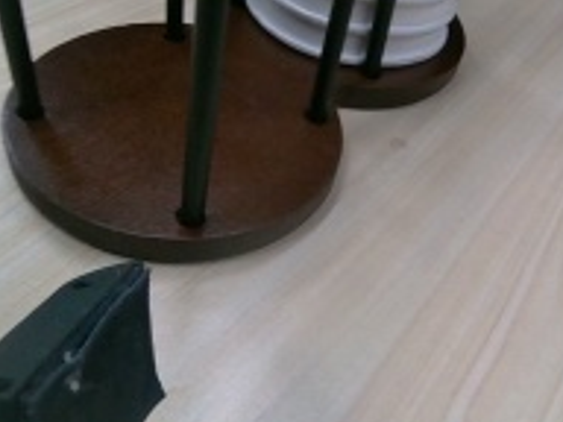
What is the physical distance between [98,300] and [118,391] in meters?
0.014

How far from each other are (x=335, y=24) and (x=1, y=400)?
0.156 metres

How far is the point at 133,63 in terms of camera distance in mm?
229

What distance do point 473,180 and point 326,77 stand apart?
2.70 inches

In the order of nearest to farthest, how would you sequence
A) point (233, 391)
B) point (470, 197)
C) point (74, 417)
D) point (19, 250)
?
point (74, 417), point (233, 391), point (19, 250), point (470, 197)

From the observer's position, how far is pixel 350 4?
19.2 cm

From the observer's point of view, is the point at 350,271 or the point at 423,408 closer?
the point at 423,408

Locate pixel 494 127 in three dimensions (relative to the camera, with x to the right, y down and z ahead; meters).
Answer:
(0.087, -0.034, 0.257)

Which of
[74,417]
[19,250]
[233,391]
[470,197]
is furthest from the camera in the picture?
[470,197]

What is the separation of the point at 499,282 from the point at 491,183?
0.155 feet

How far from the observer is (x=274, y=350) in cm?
17.3

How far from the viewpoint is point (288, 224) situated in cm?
19.5

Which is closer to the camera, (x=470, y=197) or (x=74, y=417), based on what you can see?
(x=74, y=417)

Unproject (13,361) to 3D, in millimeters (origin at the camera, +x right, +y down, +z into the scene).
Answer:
(-31, 18, 75)

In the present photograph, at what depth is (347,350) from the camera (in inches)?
6.92

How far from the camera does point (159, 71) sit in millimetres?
228

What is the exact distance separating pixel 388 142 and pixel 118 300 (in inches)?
6.41

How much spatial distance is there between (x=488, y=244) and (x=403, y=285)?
3.8 centimetres

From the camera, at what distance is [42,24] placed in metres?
0.256

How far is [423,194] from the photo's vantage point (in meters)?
0.223

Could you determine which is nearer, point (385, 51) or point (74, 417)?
point (74, 417)

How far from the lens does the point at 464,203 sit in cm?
22.4

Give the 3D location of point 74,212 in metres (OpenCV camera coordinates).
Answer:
(-0.057, 0.001, 0.181)
